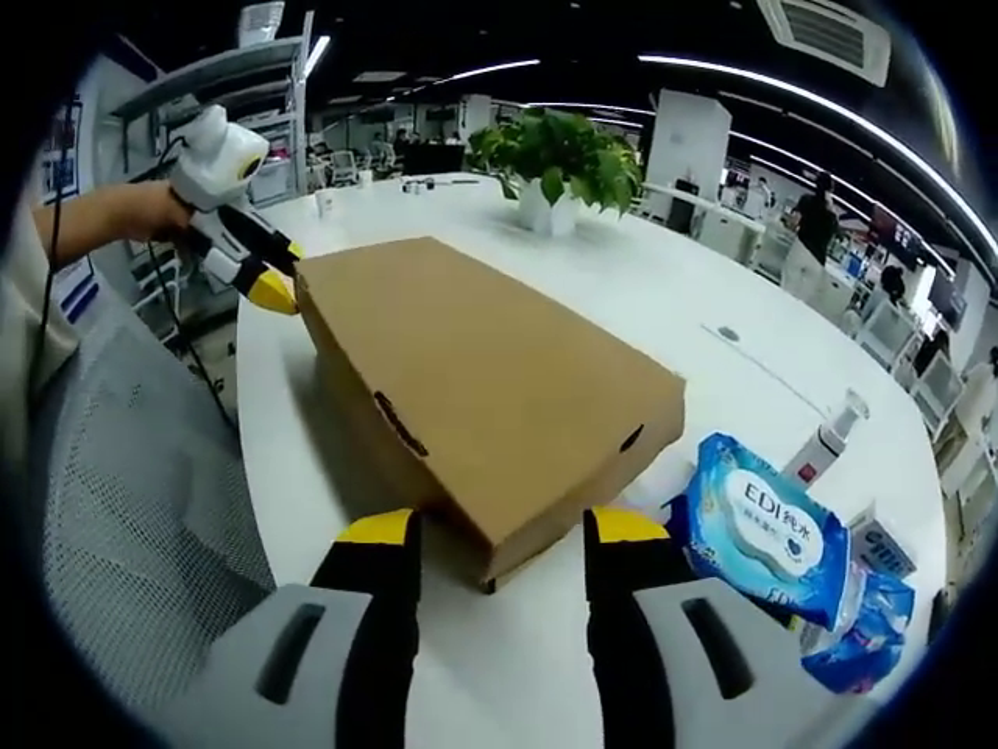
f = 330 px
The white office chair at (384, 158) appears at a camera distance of 4.78 meters.
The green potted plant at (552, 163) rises 0.25 meters from the table.
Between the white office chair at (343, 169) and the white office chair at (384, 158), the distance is 0.85 meters.
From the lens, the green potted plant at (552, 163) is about 0.54 meters away.
